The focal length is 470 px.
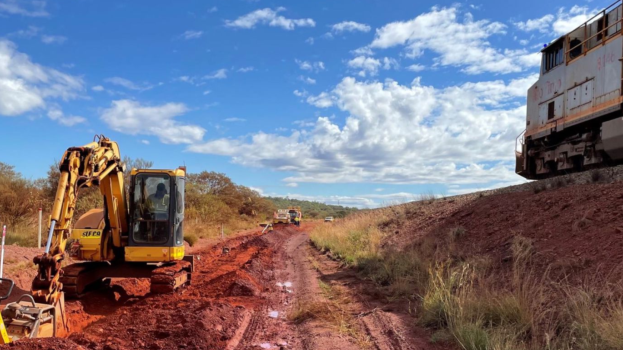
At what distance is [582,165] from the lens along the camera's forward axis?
1476 centimetres

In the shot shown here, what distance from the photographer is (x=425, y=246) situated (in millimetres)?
14013

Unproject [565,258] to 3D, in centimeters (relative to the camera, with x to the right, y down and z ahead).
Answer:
(464, 152, 868)

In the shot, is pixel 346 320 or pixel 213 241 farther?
pixel 213 241

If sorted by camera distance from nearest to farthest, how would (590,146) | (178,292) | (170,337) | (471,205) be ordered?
(170,337), (178,292), (590,146), (471,205)

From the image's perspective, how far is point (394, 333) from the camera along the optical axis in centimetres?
738

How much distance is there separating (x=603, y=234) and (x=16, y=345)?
9.31m

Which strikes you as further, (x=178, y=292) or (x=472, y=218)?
(x=472, y=218)

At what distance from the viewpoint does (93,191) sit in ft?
80.7

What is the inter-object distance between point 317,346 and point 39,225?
36.2 feet

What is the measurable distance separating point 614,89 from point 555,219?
15.9ft

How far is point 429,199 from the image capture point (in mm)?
24025

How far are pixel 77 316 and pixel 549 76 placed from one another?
16491 millimetres

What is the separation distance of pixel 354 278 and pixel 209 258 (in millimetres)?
8436

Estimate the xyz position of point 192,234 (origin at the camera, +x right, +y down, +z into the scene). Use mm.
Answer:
(-6867, 3438, 27286)

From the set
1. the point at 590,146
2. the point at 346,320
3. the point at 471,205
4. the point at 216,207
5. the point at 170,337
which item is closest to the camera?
the point at 170,337

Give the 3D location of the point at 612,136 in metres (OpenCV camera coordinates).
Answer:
(7.56, -0.98, 11.78)

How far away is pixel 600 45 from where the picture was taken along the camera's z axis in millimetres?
13833

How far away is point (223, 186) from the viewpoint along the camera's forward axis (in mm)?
58914

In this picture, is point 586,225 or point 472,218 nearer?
point 586,225

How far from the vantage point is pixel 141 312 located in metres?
8.69

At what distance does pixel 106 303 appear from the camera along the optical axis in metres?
10.8

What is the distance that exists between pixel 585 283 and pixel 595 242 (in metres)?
1.46
